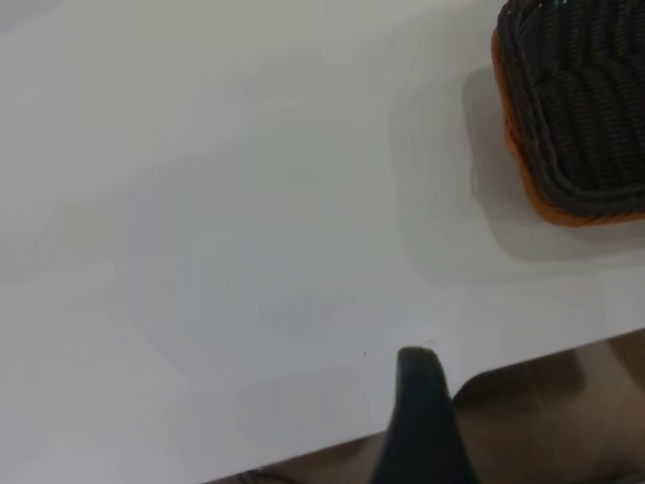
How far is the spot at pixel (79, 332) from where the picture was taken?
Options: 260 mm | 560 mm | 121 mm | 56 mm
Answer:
560 mm
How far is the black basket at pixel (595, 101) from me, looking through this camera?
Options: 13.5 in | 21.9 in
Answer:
21.9 in
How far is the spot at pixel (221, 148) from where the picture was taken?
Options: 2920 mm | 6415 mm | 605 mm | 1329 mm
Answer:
605 mm
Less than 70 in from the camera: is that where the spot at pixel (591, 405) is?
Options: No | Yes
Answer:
Yes
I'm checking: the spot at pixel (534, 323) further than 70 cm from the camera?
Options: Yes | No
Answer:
No
